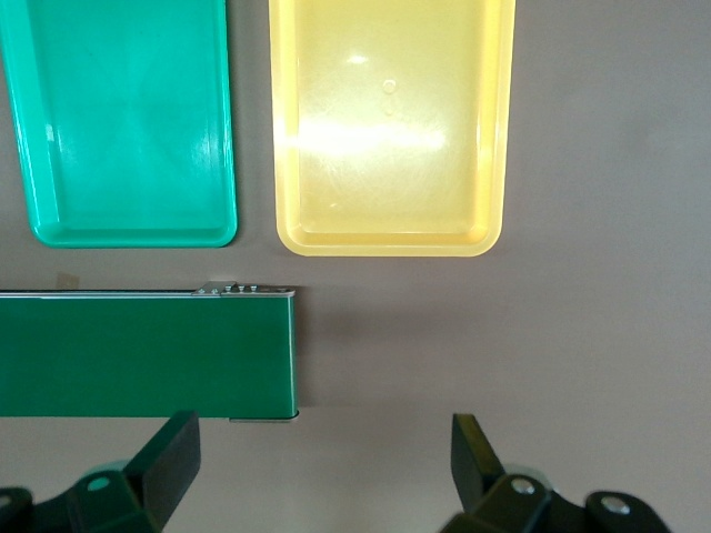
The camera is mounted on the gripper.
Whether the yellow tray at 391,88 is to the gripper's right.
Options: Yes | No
Yes

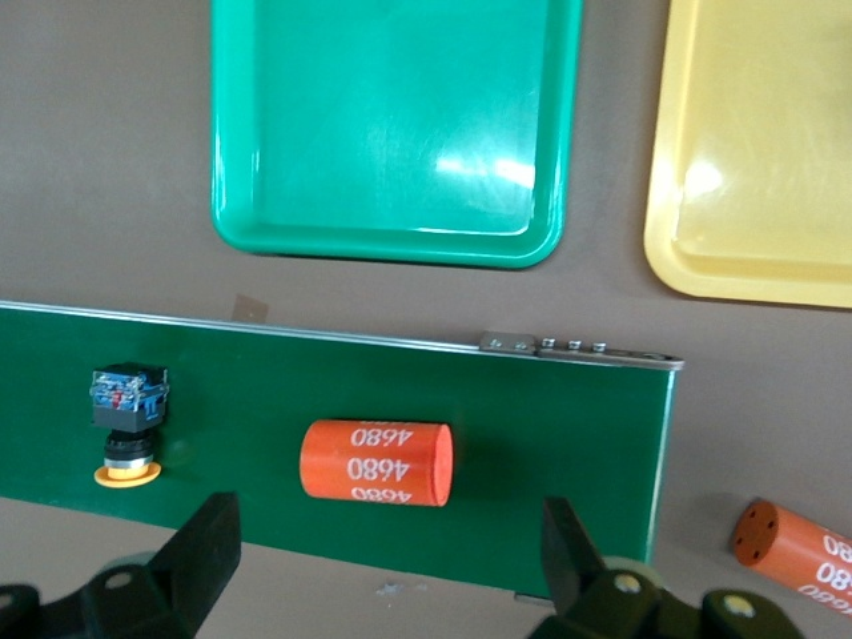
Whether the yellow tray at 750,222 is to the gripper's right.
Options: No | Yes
Yes

